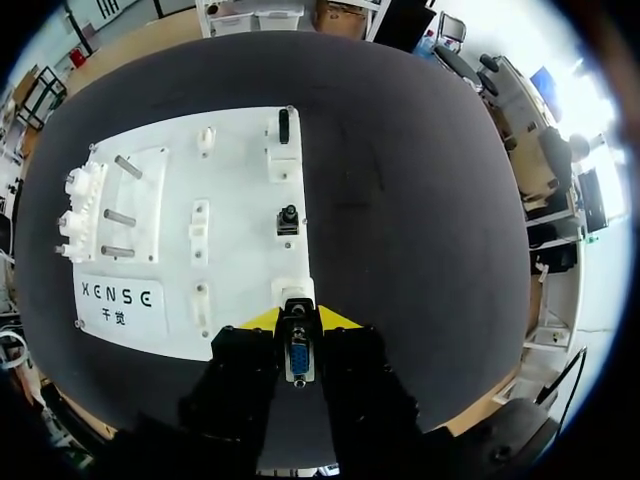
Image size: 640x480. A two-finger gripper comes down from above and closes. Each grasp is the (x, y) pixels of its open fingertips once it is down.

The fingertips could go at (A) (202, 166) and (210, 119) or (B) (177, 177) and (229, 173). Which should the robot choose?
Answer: A

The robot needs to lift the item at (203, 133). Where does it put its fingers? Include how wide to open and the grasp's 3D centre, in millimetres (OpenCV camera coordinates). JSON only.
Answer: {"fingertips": [[190, 146], [224, 139]], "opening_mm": 37, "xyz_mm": [-100, -90, 179]}

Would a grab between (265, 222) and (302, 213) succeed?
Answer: Yes

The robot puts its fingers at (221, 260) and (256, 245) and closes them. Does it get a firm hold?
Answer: No

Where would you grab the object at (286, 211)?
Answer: [[263, 229], [308, 221]]

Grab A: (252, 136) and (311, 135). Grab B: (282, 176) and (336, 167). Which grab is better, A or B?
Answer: A

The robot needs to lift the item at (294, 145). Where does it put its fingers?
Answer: [[262, 139], [302, 136]]

